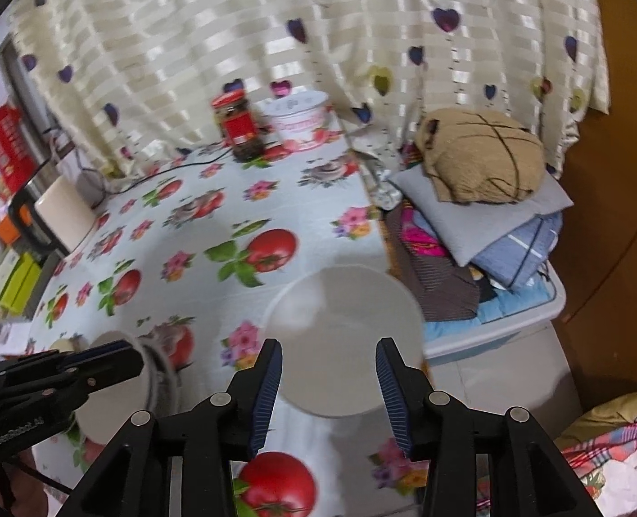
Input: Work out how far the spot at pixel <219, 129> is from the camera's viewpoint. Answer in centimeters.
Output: About 57.5 centimeters
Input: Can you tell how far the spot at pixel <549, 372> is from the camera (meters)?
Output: About 0.659 meters
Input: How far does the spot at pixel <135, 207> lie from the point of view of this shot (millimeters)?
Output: About 516 millimeters
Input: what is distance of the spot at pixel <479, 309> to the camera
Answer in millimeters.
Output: About 515 millimeters
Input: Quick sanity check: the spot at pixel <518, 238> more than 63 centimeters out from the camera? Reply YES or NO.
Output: NO
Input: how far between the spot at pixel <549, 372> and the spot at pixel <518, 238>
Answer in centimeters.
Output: About 63.2 centimeters
